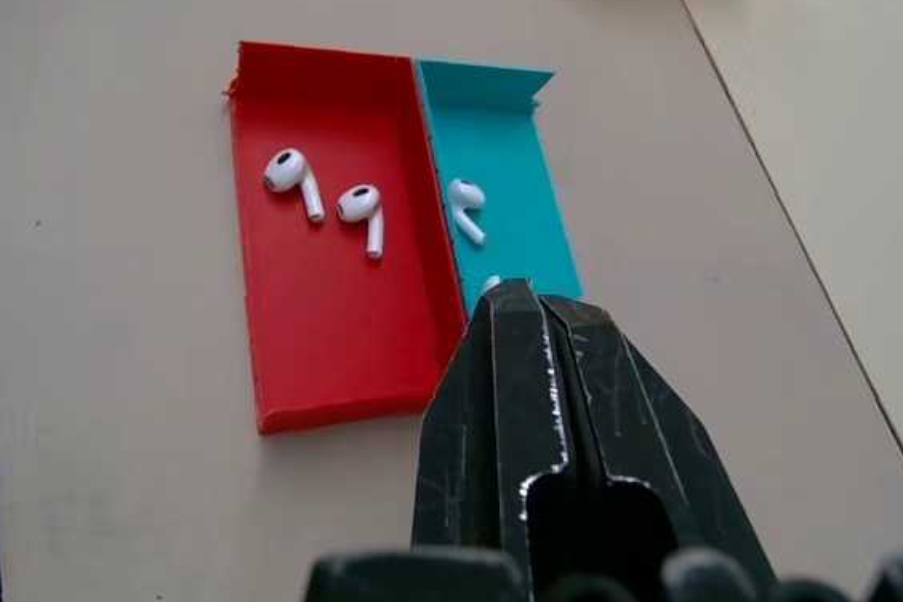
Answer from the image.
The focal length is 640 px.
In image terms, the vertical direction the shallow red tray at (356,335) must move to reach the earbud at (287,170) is up.
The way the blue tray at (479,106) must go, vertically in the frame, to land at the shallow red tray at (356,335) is down.
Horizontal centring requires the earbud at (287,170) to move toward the right.
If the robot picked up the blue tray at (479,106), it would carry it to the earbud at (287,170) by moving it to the left in the frame.
